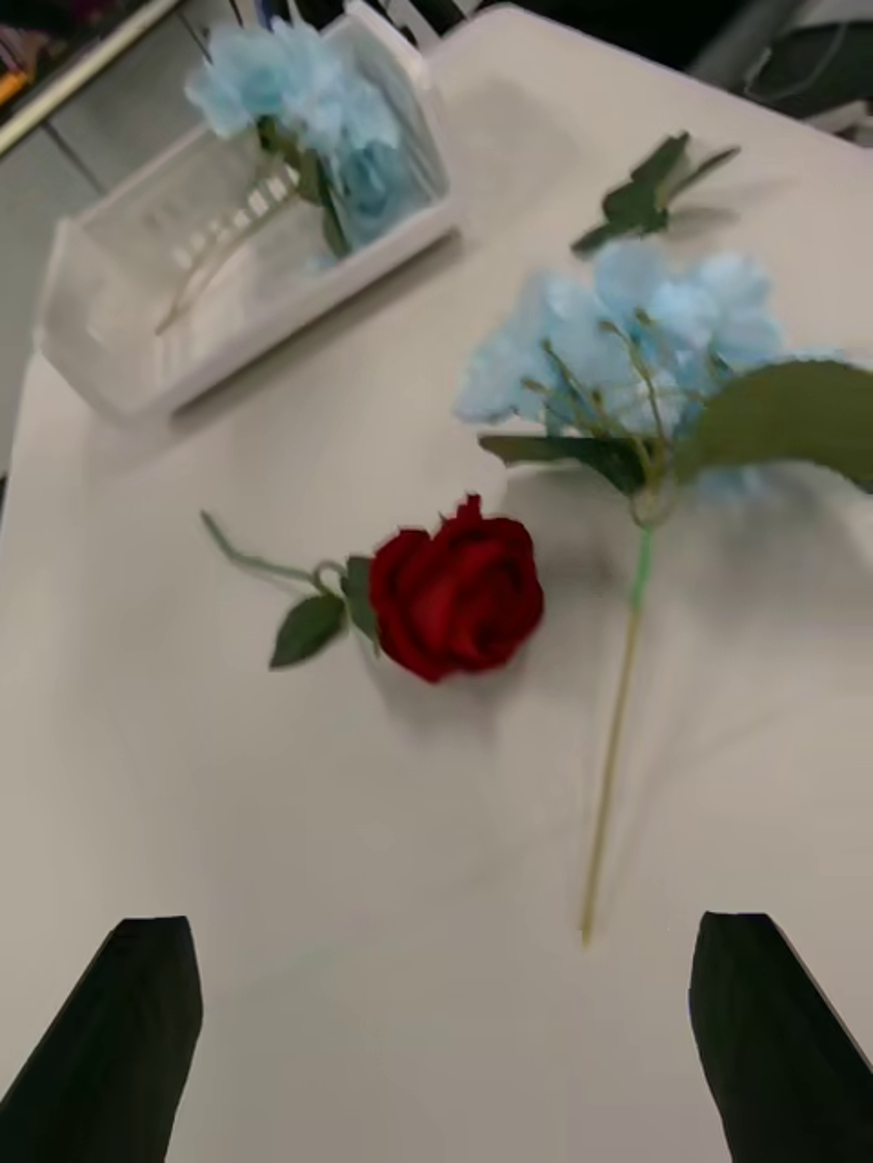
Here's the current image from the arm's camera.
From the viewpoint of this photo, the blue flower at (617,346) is thirty centimetres away.
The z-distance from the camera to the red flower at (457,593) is thirty-one centimetres.
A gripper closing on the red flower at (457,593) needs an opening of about eight centimetres.
